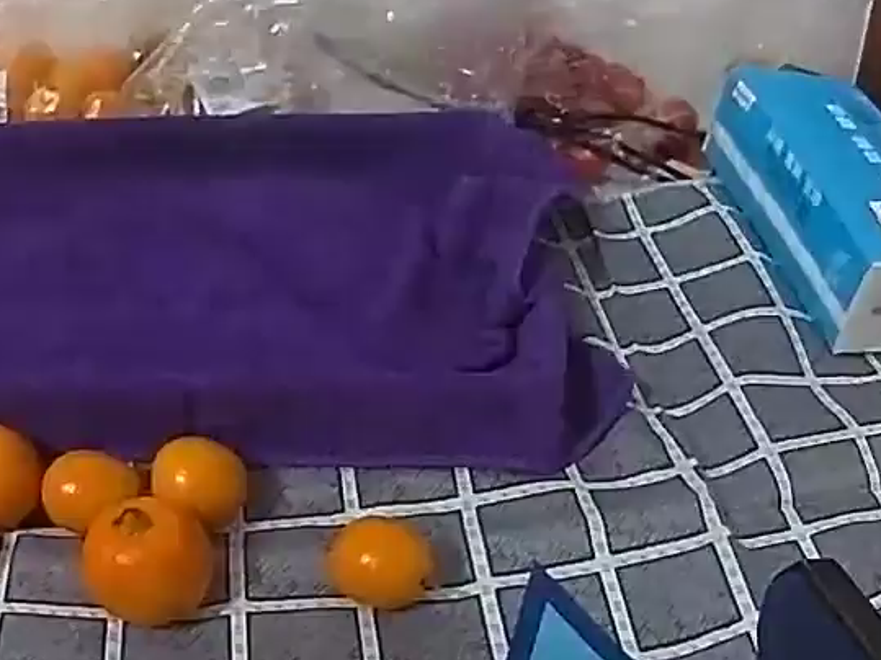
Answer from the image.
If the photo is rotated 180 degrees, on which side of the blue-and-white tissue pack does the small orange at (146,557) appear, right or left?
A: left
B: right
B
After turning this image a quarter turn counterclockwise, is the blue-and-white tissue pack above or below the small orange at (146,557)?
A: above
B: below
A
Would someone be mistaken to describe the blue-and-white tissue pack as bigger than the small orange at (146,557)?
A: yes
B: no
B
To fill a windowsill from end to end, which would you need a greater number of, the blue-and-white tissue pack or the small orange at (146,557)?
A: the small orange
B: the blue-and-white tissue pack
A
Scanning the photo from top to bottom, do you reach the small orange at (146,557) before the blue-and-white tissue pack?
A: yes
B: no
B
